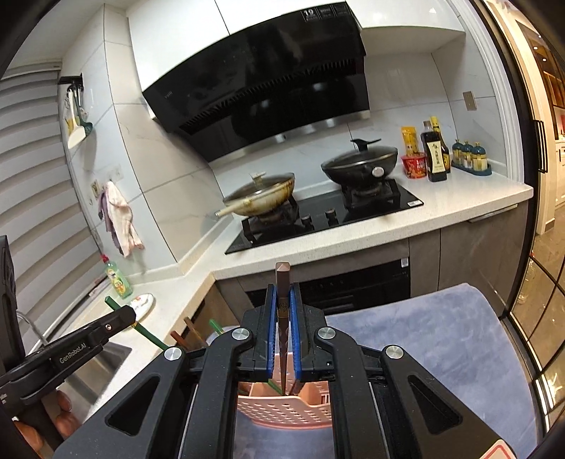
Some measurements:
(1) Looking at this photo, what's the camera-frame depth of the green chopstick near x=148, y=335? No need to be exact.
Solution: about 17 centimetres
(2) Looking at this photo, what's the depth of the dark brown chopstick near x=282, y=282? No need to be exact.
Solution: about 11 centimetres
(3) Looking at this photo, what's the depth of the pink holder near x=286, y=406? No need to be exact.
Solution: about 20 centimetres
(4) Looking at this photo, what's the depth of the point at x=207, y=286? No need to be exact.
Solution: about 71 centimetres
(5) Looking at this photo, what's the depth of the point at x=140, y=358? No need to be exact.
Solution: about 40 centimetres
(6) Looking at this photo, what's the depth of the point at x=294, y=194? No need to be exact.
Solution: about 116 centimetres
